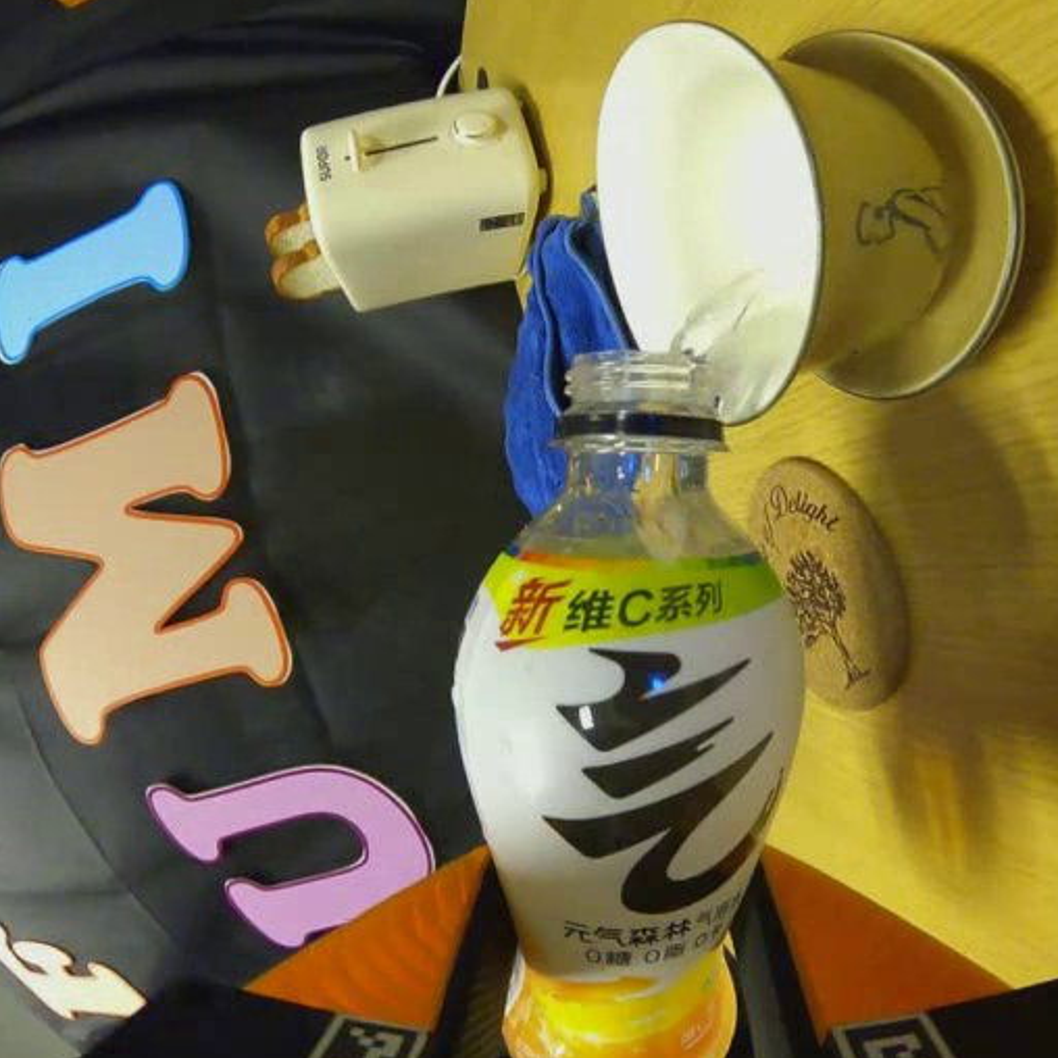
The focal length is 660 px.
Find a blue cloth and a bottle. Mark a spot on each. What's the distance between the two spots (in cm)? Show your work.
Blue cloth: pixel (571, 317), depth: about 28.7 cm
Bottle: pixel (625, 657), depth: about 8.2 cm
Difference in the image plane: about 15.3 cm
Depth difference = 28.7 - 8.2 = 20.5 cm
Total distance = sqrt(difference in the image plane^2 + depth difference^2) = sqrt(15.3^2 + 20.5^2) = 25.6 cm
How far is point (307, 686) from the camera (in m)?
0.591
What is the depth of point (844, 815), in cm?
24.6
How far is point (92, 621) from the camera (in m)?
0.535
